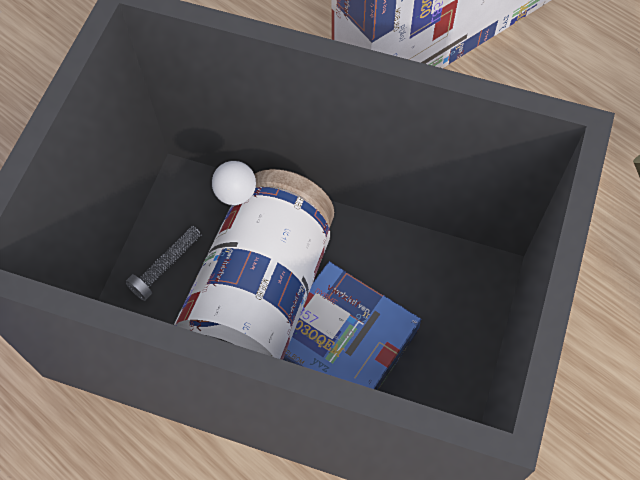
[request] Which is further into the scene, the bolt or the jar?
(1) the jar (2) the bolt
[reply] 2
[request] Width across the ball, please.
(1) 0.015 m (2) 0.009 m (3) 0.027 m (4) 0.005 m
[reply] 3
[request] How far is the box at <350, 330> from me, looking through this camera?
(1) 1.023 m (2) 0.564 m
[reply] 2
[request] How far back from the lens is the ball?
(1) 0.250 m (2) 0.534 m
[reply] 2
